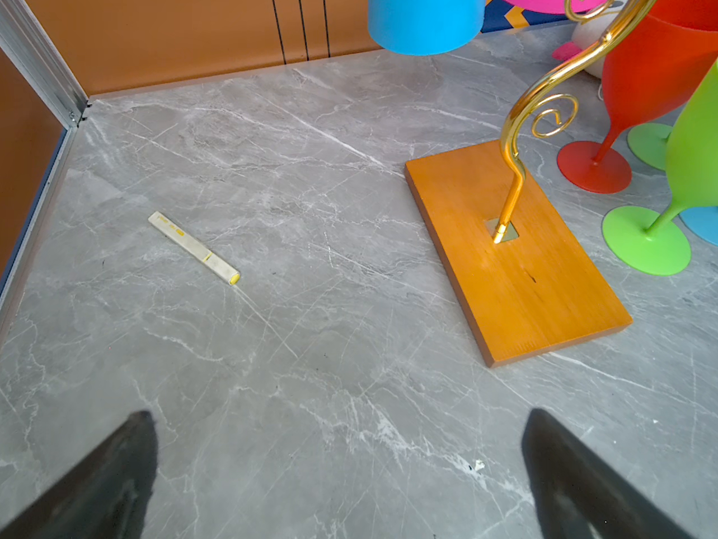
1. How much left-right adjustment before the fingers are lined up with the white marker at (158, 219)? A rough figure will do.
For the white marker at (158, 219): 8 inches left.
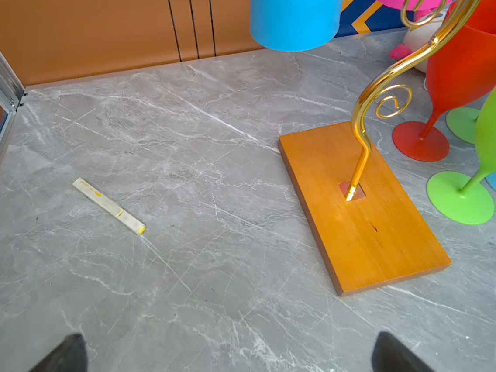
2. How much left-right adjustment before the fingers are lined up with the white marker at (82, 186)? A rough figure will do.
For the white marker at (82, 186): 8 inches left.
